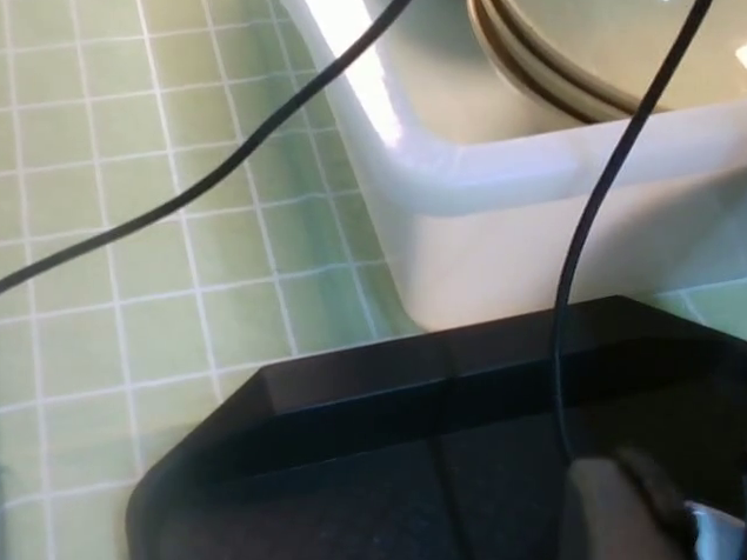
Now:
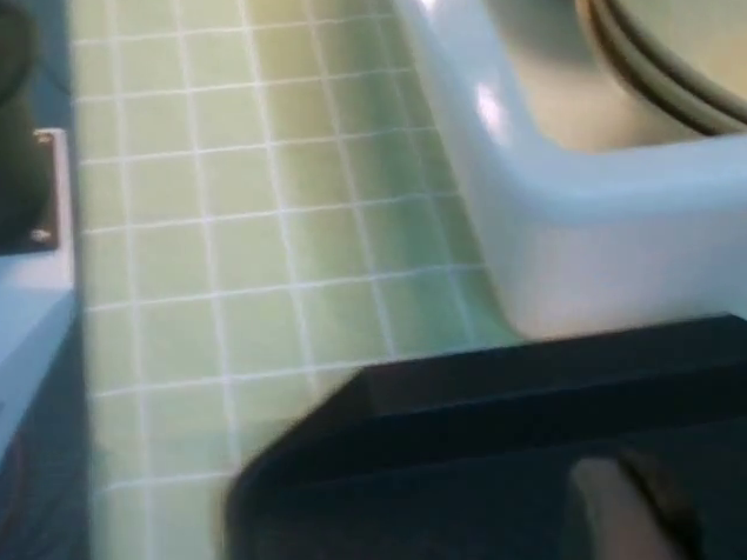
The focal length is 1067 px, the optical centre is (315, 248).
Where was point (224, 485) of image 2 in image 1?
[126, 493]
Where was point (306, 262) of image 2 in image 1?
[209, 267]
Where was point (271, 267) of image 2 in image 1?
[173, 273]
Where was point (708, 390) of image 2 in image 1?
[604, 372]
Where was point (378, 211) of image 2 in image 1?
[280, 212]
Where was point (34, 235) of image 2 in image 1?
out of view
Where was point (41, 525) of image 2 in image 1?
out of view
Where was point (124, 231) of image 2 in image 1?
[22, 243]
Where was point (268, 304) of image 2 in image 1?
[171, 309]
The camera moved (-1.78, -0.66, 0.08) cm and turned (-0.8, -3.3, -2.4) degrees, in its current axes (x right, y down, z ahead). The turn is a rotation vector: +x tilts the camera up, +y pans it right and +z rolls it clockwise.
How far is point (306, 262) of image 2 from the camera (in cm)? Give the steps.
In image 1: (209, 267)
Lens distortion: small
With the camera's turn undone = (209, 267) rotated by (0.8, 3.3, 2.4) degrees = (270, 249)
Shift in x = 270 - 306 = -36 px
Pixels from centre = 270 - 315 = -45 px
Depth = (focal length · move right - pixels from centre · move ahead) / shift = (1067 · (-1.78) - (-45) · 0.08) / (-36) = (-1899.26 - (-3.6)) / (-36) = -1895.66 / (-36) = 52.7 cm
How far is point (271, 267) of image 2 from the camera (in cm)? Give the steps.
In image 1: (173, 273)
Lens distortion: small
With the camera's turn undone = (173, 273) rotated by (0.8, 3.3, 2.4) degrees = (235, 253)
Shift in x = 235 - 271 = -36 px
Pixels from centre = 235 - 315 = -80 px
Depth = (focal length · move right - pixels from centre · move ahead) / shift = (1067 · (-1.78) - (-80) · 0.08) / (-36) = (-1899.26 - (-6.4)) / (-36) = -1892.86 / (-36) = 52.6 cm
